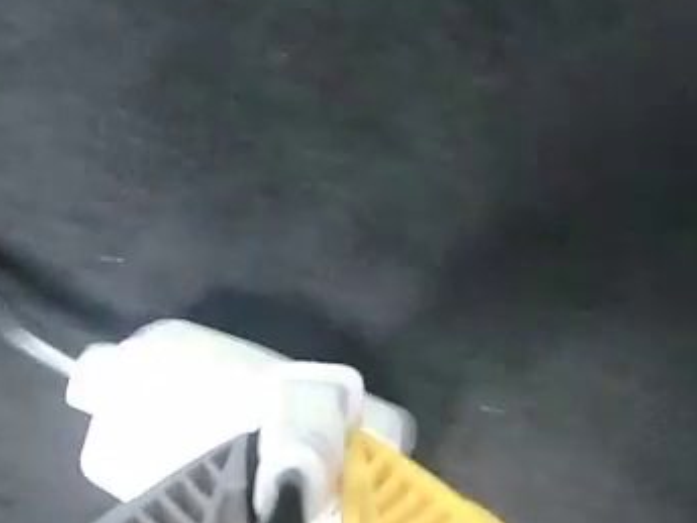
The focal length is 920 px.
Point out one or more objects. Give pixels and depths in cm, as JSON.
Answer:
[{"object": "white two-prong plug", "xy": [184, 410], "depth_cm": 14.8}]

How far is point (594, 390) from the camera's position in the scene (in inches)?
5.77

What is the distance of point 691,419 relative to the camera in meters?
0.145

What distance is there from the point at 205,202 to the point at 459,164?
0.136ft

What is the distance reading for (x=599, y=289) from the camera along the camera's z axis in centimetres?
14.3

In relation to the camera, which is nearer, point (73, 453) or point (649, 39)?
point (649, 39)

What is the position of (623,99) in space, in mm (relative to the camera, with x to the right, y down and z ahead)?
(40, -23, 136)

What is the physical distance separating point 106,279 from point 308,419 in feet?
0.167

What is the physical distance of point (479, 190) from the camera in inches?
5.60

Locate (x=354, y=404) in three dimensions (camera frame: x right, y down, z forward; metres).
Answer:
(0.001, 0.021, 0.132)

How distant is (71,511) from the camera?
0.169 metres

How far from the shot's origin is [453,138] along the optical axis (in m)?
0.141

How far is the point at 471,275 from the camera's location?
146 millimetres

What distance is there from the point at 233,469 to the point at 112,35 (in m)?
0.072

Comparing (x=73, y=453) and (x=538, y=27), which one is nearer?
(x=538, y=27)

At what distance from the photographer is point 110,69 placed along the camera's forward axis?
14.8cm
